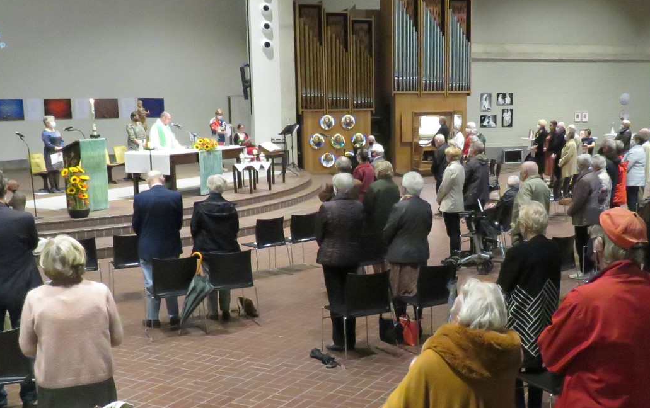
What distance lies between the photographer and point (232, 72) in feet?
58.8

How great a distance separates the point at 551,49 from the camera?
20.0 metres

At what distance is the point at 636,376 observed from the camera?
2.52 meters

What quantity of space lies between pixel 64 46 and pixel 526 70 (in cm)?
1129

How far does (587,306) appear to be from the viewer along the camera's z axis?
2558 mm

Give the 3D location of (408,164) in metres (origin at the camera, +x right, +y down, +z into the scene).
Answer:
(1.98, -0.92, 17.78)

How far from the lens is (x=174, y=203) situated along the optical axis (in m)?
6.76

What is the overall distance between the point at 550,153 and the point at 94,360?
12.4m

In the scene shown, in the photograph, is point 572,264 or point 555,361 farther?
point 572,264

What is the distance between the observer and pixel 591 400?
2530mm

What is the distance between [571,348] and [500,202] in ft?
20.4

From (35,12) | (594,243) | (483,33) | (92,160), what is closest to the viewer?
(594,243)

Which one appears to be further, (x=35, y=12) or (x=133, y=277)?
(x=35, y=12)

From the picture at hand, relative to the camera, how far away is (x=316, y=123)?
1716 centimetres

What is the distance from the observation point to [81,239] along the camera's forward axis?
30.4ft

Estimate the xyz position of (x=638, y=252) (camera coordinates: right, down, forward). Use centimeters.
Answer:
(116, 18, 271)

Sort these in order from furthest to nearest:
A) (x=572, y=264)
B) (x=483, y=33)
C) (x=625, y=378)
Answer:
1. (x=483, y=33)
2. (x=572, y=264)
3. (x=625, y=378)

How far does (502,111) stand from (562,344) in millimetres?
17852

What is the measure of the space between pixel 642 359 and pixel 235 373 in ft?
12.2

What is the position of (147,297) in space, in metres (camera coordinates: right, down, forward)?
(-1.56, 0.84, 6.85)

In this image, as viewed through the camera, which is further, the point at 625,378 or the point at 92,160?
the point at 92,160

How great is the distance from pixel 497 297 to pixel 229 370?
3785 mm

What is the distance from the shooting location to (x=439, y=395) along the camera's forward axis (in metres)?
2.29
